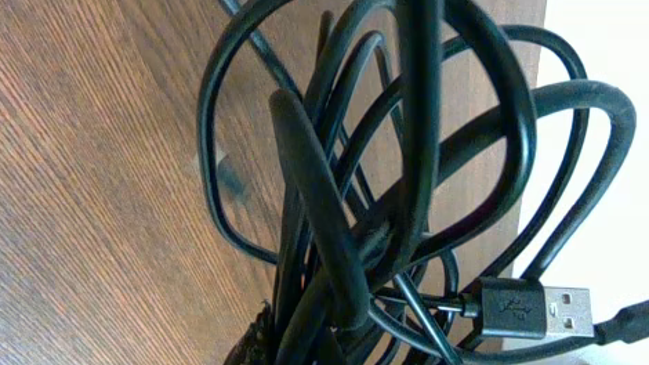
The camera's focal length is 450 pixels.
Q1. does the spot at pixel [206, 252] sit closer to the lens than the spot at pixel [82, 11] does
Write 1 for yes and 0 for no.
A1. 0

Q2. What distance is the spot at pixel [344, 3] from the camera at?
A2. 28.6 cm

Q3. Depth reading at the spot at pixel [224, 155]?
A3. 26.2 cm

Q4. How much distance separates the camera from the spot at pixel [253, 155]?
A4. 27.8 cm

Q5. Who is nearer to the camera, the spot at pixel [140, 217] or the spot at pixel [292, 58]?
A5. the spot at pixel [140, 217]

Q6. What is the Euclidean distance between the spot at pixel [140, 217] and the spot at pixel [206, 252]?
A6. 5.5 cm

